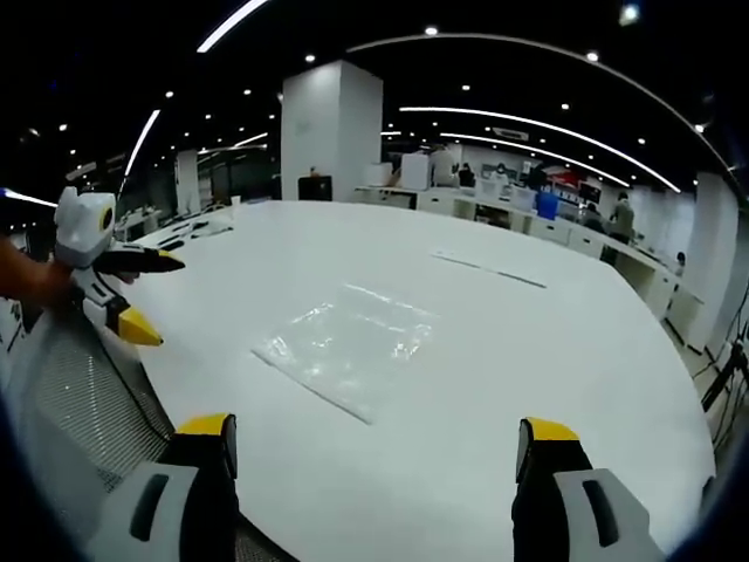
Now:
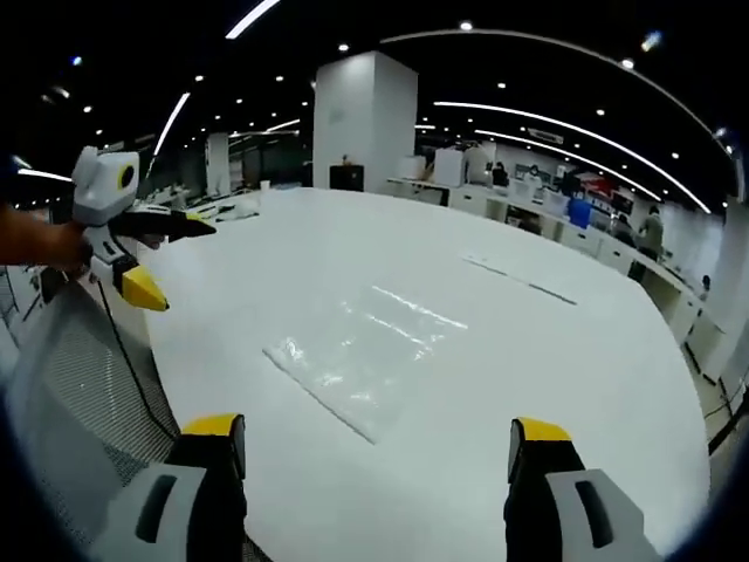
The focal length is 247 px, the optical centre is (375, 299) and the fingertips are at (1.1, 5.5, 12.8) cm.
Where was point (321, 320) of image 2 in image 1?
[302, 318]
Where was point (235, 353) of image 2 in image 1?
[223, 354]
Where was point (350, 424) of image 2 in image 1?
[344, 408]
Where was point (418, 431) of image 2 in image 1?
[410, 411]
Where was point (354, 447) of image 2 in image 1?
[348, 430]
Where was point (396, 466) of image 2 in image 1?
[393, 444]
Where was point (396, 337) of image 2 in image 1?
[377, 330]
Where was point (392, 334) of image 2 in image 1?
[374, 327]
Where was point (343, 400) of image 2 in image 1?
[334, 388]
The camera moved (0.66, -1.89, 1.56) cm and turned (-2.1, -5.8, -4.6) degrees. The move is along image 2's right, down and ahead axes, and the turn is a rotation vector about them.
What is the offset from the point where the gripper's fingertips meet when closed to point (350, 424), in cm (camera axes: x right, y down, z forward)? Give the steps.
In image 1: (344, 408)
Lens distortion: too large to triangulate
Estimated depth ≈ 19.9 cm
Right of the camera ≈ -2.2 cm
Down from the camera ≈ 11.1 cm
From the fingertips = (right, down, depth) − fingertips = (-2.2, 11.1, 19.9) − (1.1, 5.5, 12.8) = (-3.3, 5.6, 7.1) cm
Would the fingertips close on that exact spot? no
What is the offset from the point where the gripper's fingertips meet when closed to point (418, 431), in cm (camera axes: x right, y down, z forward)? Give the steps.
In image 1: (410, 411)
Lens distortion: too large to triangulate
Estimated depth ≈ 19.4 cm
Right of the camera ≈ 3.8 cm
Down from the camera ≈ 11.6 cm
From the fingertips = (right, down, depth) − fingertips = (3.8, 11.6, 19.4) − (1.1, 5.5, 12.8) = (2.7, 6.1, 6.6) cm
Would the fingertips close on that exact spot? no
